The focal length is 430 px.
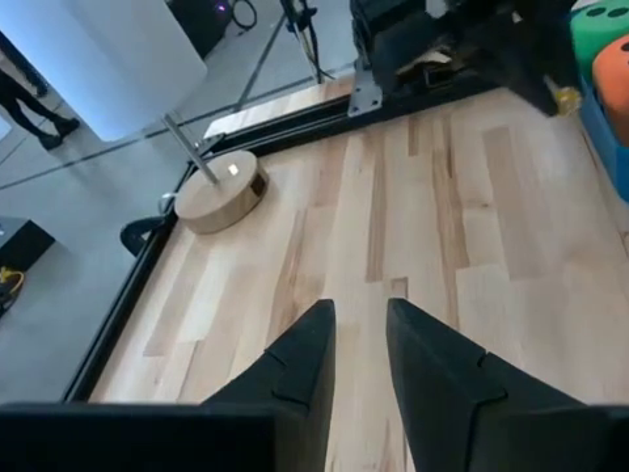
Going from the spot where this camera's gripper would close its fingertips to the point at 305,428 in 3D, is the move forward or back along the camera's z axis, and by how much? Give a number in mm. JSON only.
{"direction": "back", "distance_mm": 56}

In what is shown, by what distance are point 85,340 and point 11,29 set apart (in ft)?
6.809

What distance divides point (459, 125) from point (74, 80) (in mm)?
435

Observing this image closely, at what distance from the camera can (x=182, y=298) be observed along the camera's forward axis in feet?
1.716

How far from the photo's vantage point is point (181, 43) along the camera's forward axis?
1.592 feet

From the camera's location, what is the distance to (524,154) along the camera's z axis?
17.35 inches

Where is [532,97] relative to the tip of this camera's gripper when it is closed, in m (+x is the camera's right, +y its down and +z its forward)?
(0.133, -0.112, 0.170)

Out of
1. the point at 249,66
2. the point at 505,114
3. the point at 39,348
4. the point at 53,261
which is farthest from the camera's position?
the point at 249,66

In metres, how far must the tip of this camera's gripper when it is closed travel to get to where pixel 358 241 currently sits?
0.352

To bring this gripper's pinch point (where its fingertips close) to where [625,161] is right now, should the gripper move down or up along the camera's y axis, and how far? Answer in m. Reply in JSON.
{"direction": "up", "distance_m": 0.077}

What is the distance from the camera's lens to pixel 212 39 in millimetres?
4686

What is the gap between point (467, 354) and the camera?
2.89 inches

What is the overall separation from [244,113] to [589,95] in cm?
58.9

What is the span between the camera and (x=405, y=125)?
57.0 cm

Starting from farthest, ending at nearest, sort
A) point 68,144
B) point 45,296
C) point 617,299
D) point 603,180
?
point 68,144 > point 45,296 > point 603,180 > point 617,299

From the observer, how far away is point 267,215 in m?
0.563

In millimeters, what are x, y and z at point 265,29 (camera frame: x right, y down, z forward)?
(-510, -2149, 4431)

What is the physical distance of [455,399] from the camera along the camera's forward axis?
6.5 centimetres

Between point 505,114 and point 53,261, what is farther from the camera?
point 53,261

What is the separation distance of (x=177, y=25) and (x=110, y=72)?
0.103 metres

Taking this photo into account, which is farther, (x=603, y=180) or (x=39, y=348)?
(x=39, y=348)

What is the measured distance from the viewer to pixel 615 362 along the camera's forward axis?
0.912ft

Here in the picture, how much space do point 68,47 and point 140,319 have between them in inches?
12.19

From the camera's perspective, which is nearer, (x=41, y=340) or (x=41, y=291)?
(x=41, y=340)

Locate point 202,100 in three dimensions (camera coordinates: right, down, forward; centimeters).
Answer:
(-98.3, -119.2, 375.4)

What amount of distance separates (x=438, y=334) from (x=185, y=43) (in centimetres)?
50.5

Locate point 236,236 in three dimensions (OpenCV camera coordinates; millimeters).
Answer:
(-102, 1, 563)
